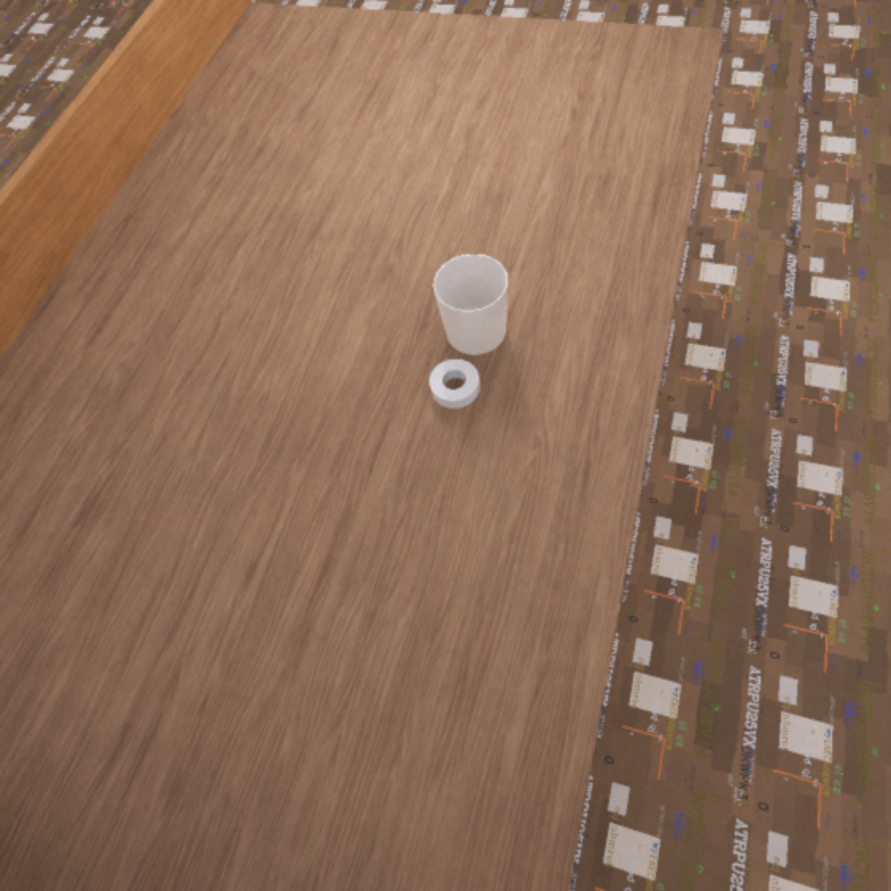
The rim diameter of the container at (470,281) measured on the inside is 9.3 cm.
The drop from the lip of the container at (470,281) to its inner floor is 9.4 cm.
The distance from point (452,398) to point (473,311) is 11.7 cm.
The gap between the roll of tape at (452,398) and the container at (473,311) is 2.2 cm.
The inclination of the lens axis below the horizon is 61 degrees.
